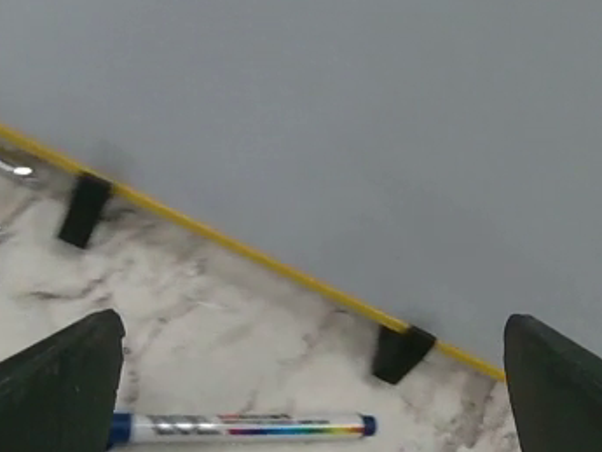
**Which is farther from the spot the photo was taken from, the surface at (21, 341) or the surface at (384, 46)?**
the surface at (21, 341)

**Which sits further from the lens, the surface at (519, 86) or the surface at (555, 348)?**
the surface at (519, 86)

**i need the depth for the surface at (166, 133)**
roughly 0.251 m

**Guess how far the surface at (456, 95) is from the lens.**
roughly 0.216 m

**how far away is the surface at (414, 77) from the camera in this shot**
roughly 0.215 m

